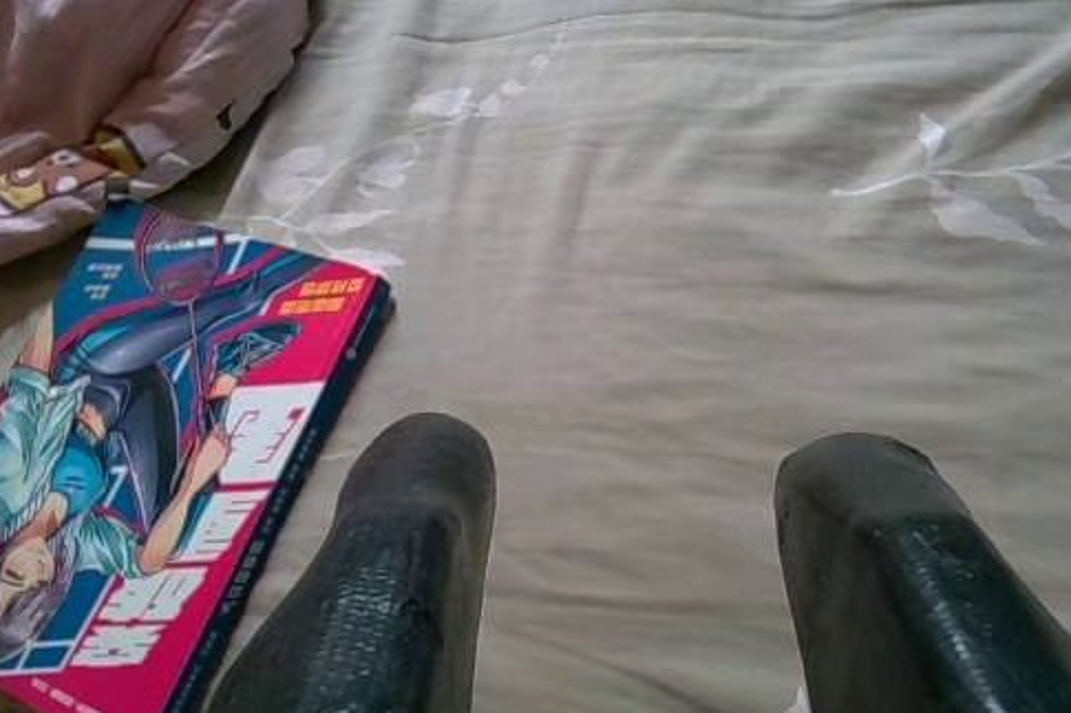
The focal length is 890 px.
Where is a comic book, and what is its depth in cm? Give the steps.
Pixel: (85, 555)
Edges: (7, 691), (252, 238)
Apparent size = sqrt((252 - 7)^2 + (691 - 238)^2) = 515 px
Real size: about 20.3 cm
Distance = focal length * real size / apparent size = 890 * 20.3 / 515 = 35.1 cm
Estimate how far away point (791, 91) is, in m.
0.368
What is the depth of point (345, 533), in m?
0.072
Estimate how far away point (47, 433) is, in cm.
37.1
